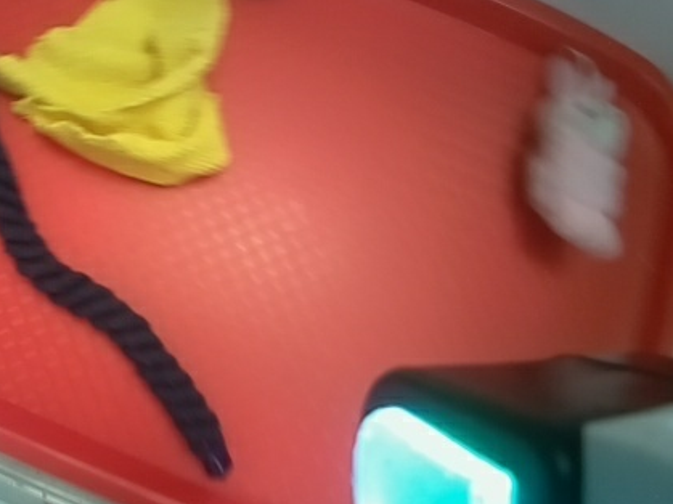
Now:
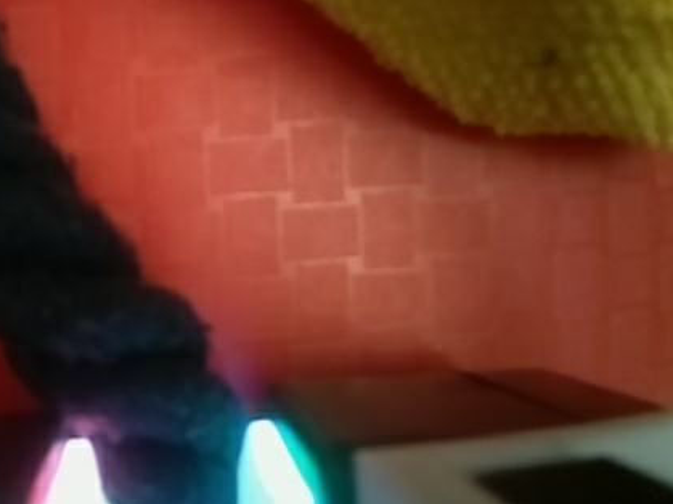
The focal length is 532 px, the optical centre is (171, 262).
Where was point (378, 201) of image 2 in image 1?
[143, 216]
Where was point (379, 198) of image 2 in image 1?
[143, 215]
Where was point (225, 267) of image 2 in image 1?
[112, 245]
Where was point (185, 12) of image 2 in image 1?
[80, 190]
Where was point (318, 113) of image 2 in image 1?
[121, 201]
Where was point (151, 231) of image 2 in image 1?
[92, 244]
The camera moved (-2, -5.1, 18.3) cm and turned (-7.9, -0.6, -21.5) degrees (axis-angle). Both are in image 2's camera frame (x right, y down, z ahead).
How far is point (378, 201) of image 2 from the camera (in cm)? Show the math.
Match in image 1: (143, 216)
Lens distortion: small
Corrected for the turn = (143, 216) rotated by (7.9, 0.6, 21.5) degrees = (181, 136)
Disparity in x = 181 − 378 = -197 px
Pixels from centre = 181 − 171 = 10 px
Depth = (focal length × move right − pixels from centre × move ahead) ÷ disparity = (532 × (-2) − 10 × 18.3) ÷ (-197) = (-1064 − 183) ÷ (-197) = -1247 ÷ (-197) = 6.3 cm
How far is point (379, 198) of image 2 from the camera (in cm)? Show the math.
Match in image 1: (143, 215)
Lens distortion: small
Corrected for the turn = (143, 215) rotated by (7.9, 0.6, 21.5) degrees = (181, 135)
Disparity in x = 181 − 379 = -198 px
Pixels from centre = 181 − 171 = 10 px
Depth = (focal length × move right − pixels from centre × move ahead) ÷ disparity = (532 × (-2) − 10 × 18.3) ÷ (-198) = (-1064 − 183) ÷ (-198) = -1247 ÷ (-198) = 6.3 cm
